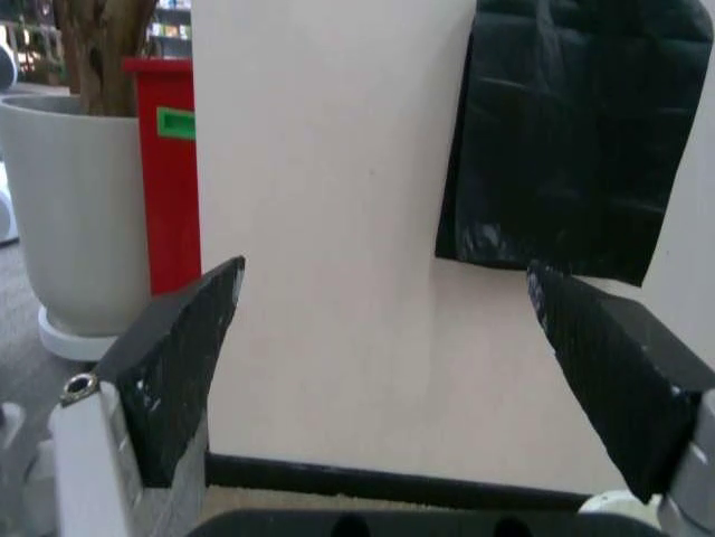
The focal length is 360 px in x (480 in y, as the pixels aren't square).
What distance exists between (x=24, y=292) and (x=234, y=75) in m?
1.173

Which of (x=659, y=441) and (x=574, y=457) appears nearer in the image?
(x=659, y=441)

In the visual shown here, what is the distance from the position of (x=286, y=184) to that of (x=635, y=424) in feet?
1.752

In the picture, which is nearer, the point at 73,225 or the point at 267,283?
the point at 267,283

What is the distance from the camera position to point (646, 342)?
0.084 metres

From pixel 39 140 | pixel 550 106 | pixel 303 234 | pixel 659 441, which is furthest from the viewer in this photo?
pixel 39 140

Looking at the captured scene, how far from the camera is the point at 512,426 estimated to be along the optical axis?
68.9cm

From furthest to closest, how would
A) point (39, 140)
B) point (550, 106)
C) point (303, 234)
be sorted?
1. point (39, 140)
2. point (303, 234)
3. point (550, 106)

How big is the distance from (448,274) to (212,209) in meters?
0.398

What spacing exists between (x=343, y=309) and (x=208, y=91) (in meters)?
0.334

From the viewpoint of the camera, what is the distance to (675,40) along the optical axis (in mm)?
456

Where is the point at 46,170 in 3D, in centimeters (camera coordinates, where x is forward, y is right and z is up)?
(73.0, -63.4, 15.7)

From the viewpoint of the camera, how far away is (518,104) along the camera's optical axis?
487 millimetres

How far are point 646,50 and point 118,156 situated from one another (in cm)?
92.4

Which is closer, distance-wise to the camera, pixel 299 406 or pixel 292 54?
pixel 292 54

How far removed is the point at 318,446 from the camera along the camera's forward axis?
27.89 inches

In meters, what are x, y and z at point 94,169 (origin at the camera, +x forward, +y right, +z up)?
(0.742, -0.543, 0.161)

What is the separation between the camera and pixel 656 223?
0.496m

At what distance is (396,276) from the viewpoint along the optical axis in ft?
2.003

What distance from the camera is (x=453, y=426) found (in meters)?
0.692

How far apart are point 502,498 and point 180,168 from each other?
2.672ft

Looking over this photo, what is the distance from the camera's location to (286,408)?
68.5 centimetres

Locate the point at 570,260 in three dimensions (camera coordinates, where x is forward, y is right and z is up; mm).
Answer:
(543, 325, 14)
